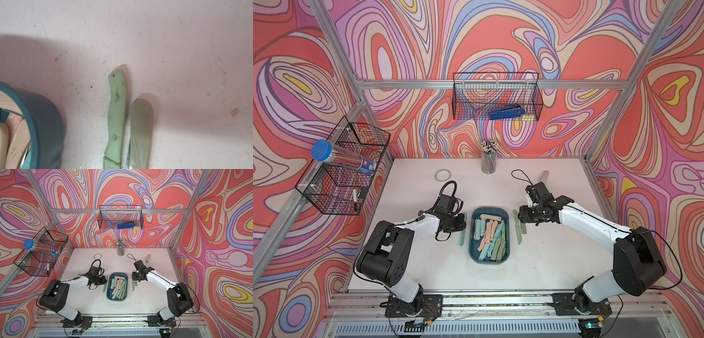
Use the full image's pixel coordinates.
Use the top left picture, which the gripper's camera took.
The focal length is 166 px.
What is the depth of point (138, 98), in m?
0.17
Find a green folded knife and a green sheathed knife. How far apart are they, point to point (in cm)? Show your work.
Green folded knife: pixel (138, 148), depth ~ 16.4 cm
Green sheathed knife: pixel (116, 117), depth ~ 16.7 cm
Offset across the image ~ 3.5 cm
Depth offset = 16.7 - 16.4 = 0.3 cm
Distance = sqrt(offset across the image**2 + depth offset**2) = sqrt(3.5**2 + 0.3**2) = 3.5 cm
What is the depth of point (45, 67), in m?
0.19
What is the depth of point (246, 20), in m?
0.15
